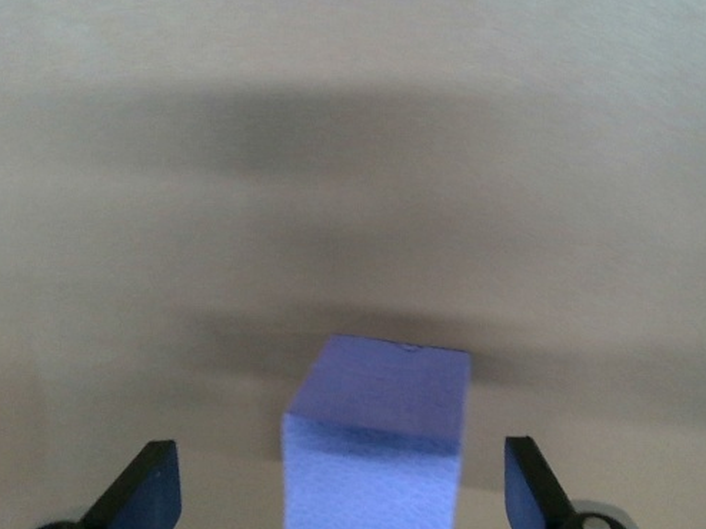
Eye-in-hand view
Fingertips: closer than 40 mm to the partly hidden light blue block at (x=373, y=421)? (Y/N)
Y
